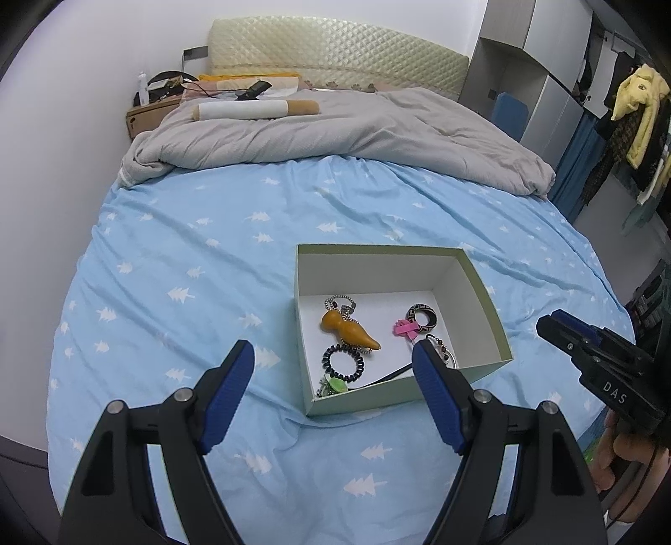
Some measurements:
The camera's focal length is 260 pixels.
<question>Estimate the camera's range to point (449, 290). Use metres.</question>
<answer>0.375</answer>
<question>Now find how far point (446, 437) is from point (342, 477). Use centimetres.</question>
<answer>24.4</answer>
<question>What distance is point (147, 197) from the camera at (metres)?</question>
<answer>0.462</answer>
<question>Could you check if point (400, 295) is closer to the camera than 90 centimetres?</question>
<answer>Yes.</answer>
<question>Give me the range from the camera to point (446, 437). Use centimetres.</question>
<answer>6.8</answer>
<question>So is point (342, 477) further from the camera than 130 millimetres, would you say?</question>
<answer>Yes.</answer>
